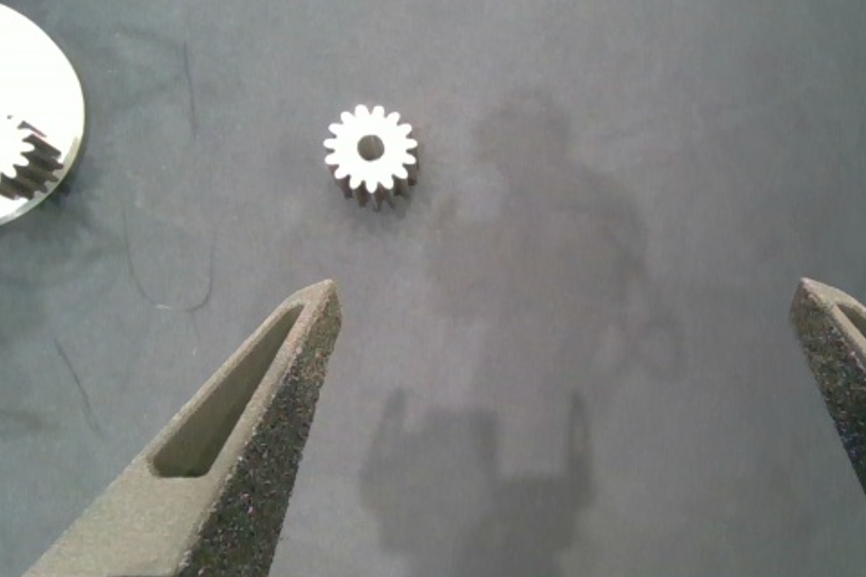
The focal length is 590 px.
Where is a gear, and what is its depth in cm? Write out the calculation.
Position in the image: (372, 161)
Edge pixels: (352, 114), (392, 193)
Size in the image = √((392 - 352)² + (193 - 114)²) = 89 px
Actual size ≈ 5.1 cm
Depth = focal length · actual size / size in the image = 590 · 5.1 / 89 = 33.8 cm
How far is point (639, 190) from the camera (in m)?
0.37
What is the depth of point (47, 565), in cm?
6.6
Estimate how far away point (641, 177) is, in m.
0.37
